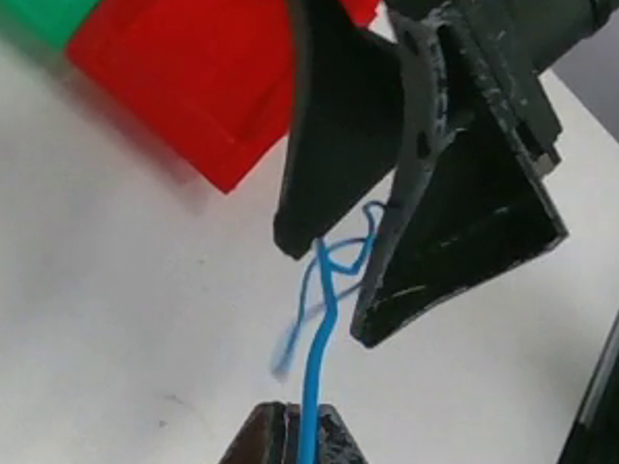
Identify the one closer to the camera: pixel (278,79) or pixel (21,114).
Should be pixel (21,114).

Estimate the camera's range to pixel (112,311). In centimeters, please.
47.4 cm from the camera.

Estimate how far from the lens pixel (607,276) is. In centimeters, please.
71.7 cm or so.

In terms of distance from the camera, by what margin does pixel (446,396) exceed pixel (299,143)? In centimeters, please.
by 21.8 cm

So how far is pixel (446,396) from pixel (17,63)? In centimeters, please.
Just about 32.7 cm.

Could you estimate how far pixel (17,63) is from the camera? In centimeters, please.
Around 51.1 cm.

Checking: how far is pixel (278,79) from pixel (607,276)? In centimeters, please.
Roughly 31.4 cm in a straight line.

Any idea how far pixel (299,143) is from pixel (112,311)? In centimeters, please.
My estimate is 17.3 cm.

